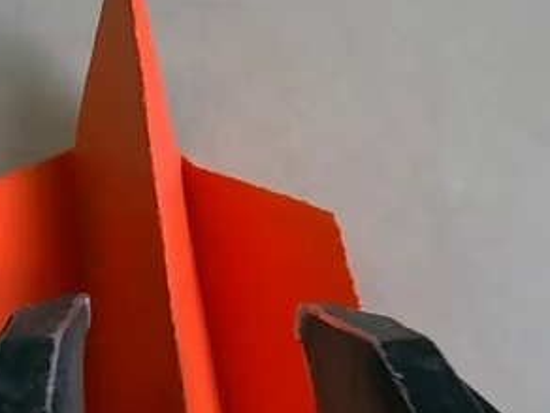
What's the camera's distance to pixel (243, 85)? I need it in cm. 20.8 centimeters or so.
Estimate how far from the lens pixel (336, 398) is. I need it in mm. Close to 88 millimeters.
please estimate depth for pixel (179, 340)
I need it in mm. It's about 104 millimeters away.
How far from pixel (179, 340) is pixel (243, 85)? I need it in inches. ~4.6 inches
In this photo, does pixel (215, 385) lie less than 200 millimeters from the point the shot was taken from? yes
